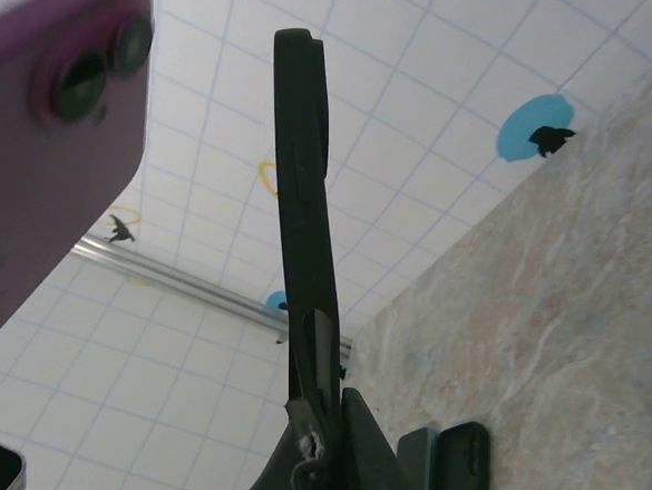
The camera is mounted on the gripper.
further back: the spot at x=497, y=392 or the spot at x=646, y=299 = The spot at x=497, y=392
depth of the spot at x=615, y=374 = 28.7 cm
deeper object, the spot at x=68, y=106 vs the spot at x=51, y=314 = The spot at x=51, y=314
